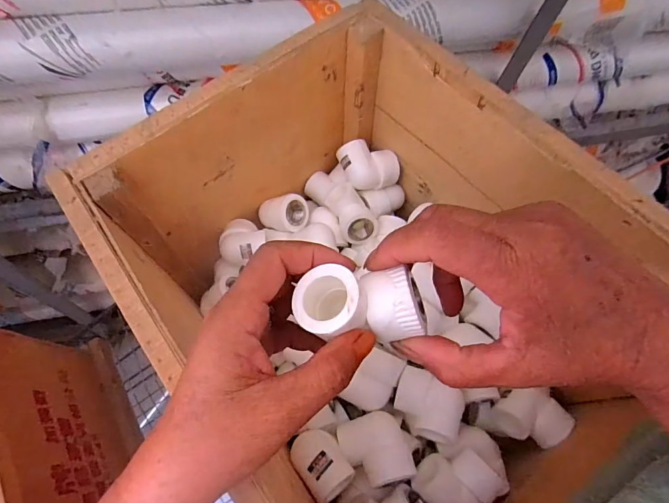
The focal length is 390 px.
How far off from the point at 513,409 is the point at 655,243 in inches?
7.34

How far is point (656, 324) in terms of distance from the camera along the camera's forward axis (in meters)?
0.17

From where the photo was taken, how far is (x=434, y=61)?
12.81 inches

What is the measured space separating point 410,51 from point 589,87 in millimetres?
765

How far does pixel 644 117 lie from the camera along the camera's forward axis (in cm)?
107.3

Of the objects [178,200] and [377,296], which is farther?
[178,200]

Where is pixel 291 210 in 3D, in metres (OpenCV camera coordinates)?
(-0.050, -0.046, 0.444)

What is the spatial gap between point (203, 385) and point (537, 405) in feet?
1.10

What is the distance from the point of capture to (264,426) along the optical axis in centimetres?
15.5

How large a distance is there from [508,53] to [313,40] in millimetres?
509

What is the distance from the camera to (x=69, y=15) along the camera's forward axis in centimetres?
49.6

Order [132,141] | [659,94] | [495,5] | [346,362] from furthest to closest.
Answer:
[659,94] → [495,5] → [132,141] → [346,362]

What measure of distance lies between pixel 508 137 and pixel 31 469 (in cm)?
47.4

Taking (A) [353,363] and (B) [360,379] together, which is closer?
(A) [353,363]

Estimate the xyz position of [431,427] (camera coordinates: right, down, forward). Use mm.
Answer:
(80, 147, 327)

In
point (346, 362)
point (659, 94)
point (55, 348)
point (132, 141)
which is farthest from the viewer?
point (659, 94)

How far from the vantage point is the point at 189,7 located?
54.2 cm

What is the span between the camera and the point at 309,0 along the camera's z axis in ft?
1.89

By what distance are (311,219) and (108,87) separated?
16.91 inches

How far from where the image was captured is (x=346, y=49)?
1.194ft

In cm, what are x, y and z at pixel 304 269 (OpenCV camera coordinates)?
(-1.5, 0.9, 19.6)

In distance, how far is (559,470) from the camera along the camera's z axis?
321 mm

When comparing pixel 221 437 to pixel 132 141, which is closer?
pixel 221 437
